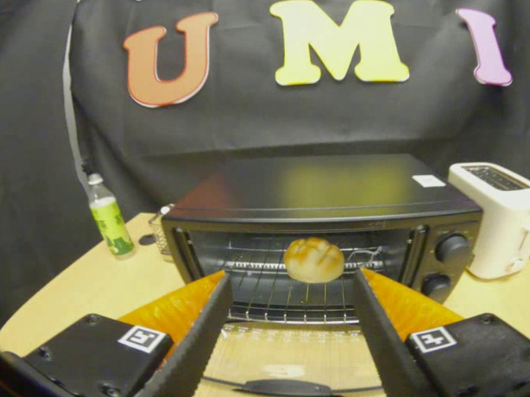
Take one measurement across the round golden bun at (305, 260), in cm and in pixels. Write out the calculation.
Actual size: about 7.2 cm
Edges: (283, 260), (344, 260)
Apparent size = 344 - 283 = 61 px
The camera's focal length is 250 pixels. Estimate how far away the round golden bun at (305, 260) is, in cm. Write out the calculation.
Depth = focal length * actual size / apparent size = 250 * 7.2 / 61 = 29.5 cm
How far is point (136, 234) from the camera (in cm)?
51.7
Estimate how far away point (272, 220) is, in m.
0.21
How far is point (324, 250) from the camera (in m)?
0.28
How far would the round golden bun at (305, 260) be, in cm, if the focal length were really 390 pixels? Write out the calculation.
Depth = focal length * actual size / apparent size = 390 * 7.2 / 61 = 46.0 cm
